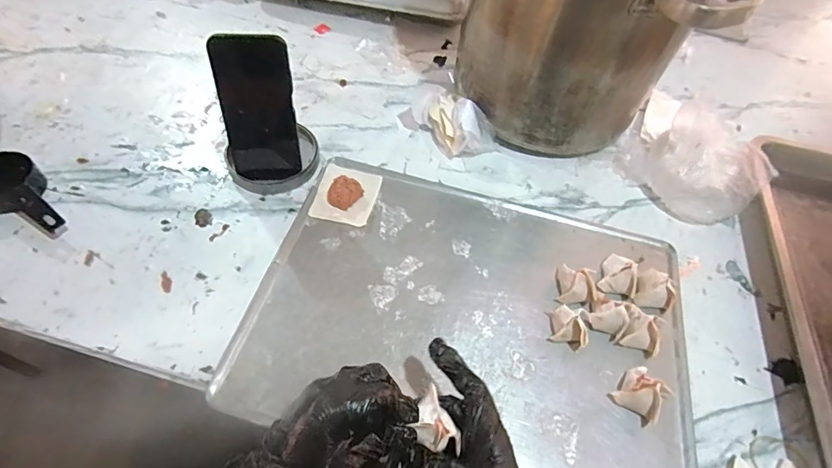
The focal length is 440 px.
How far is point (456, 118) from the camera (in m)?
0.59
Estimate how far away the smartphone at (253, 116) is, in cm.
49.6
